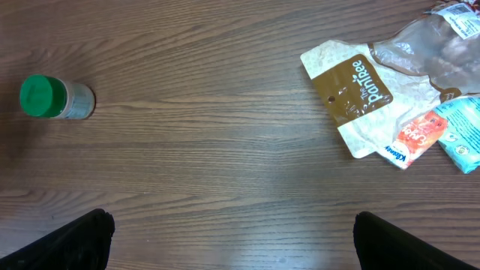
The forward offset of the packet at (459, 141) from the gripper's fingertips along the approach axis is 0.19 m.
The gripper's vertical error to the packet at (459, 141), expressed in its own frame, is 0.06 m down.
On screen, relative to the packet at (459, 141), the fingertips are lower.
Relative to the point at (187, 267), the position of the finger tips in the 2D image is higher.
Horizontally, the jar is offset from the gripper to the left.
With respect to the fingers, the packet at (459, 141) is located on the right.
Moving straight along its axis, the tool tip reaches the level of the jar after 0.29 m.
